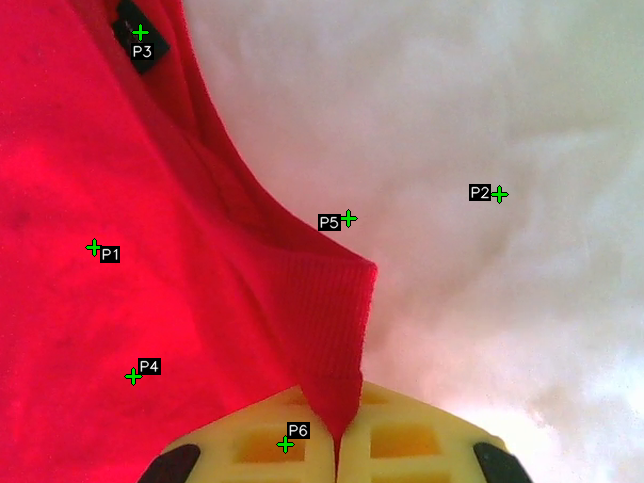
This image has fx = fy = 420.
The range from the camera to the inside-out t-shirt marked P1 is fifteen centimetres.
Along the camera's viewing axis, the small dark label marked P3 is twelve centimetres out.
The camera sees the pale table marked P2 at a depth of ten centimetres.
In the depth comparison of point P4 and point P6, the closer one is point P6.
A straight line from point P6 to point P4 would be ten centimetres long.
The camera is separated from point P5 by twelve centimetres.
